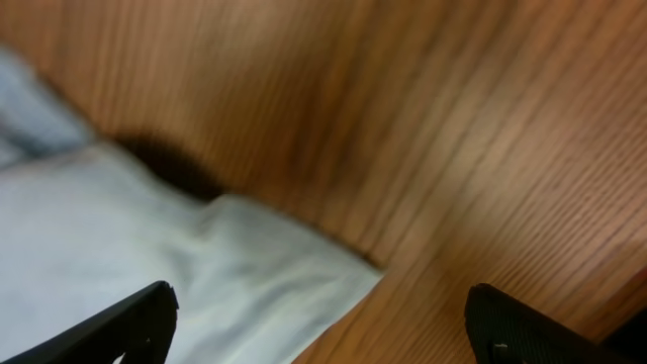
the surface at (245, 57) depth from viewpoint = 0.123 m
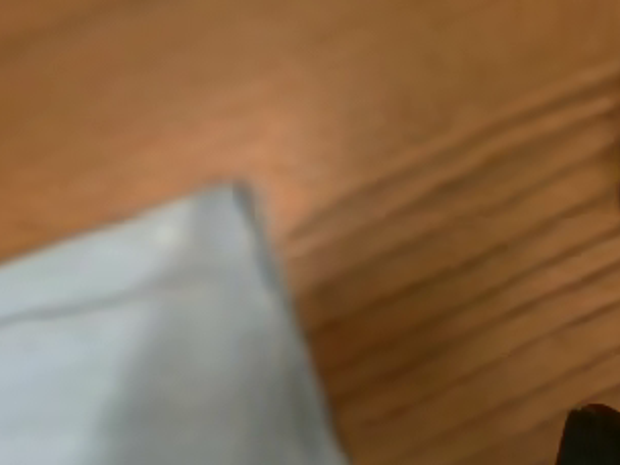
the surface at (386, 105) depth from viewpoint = 0.203 m
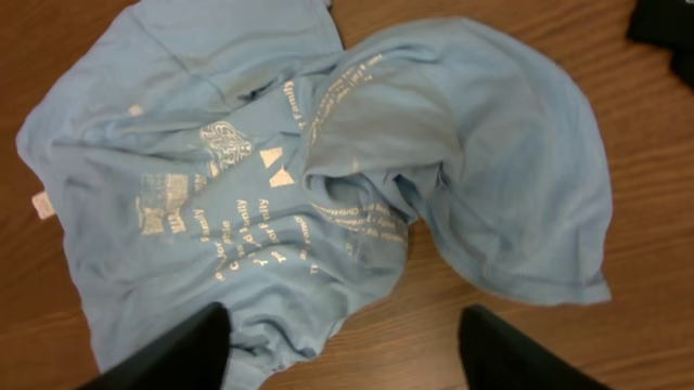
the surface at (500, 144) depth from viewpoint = 0.281 m
